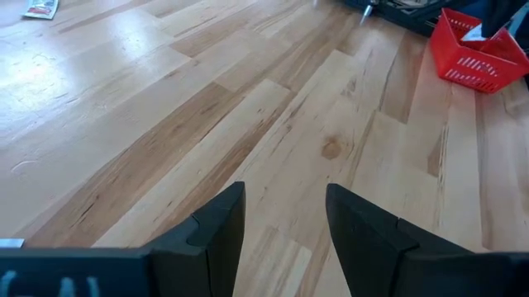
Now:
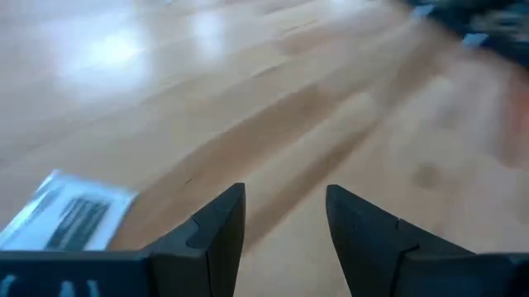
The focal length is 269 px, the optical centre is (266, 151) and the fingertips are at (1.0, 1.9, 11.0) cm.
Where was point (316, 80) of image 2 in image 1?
[220, 76]
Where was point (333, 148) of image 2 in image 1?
[245, 135]
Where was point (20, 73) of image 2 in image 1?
out of view
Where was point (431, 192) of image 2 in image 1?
[334, 162]
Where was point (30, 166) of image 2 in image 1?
out of view
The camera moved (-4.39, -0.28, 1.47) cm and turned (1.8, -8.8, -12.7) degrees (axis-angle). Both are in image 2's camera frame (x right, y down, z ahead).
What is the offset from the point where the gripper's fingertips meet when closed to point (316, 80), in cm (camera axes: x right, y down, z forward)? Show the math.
Same point in image 1: (220, 76)
Lens distortion: small
With the camera's turn undone = (220, 76) rotated by (-1.8, 8.8, 12.7) degrees = (278, 82)
Parallax in x = 278 - 316 = -38 px
Pixels from centre = 278 - 266 = 12 px
Depth = (focal length * move right - pixels from centre * move ahead) / parallax = (269 * (-4.39) - 12 * 1.47) / (-38) = (-1180.91 - 17.64) / (-38) = -1198.55 / (-38) = 31.5 cm
Right of the camera = (x - centre x) * depth / focal length = (316 - 266) * 31.5 / 269 = 5.9 cm
Down from the camera = (y - centre y) * depth / focal length = (80 - 151) * 31.5 / 269 = -8.3 cm
Offset = (right, down, depth) - fingertips = (5.9, -8.3, 31.5) - (1.0, 1.9, 11.0) = (4.9, -10.2, 20.5) cm
If I closed now, would that point be between the fingertips? no
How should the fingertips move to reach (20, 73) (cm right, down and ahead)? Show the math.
Same point in image 1: out of view, so can't triangulate
Depth by eye ≈ 23.0 cm
Right of the camera ≈ -21.4 cm
Down from the camera ≈ -6.8 cm
Offset = (right, down, depth) - fingertips = (-21.4, -6.8, 23.0) - (1.0, 1.9, 11.0) = (-22.4, -8.7, 12.0) cm
If I closed now, would that point be between the fingertips? no
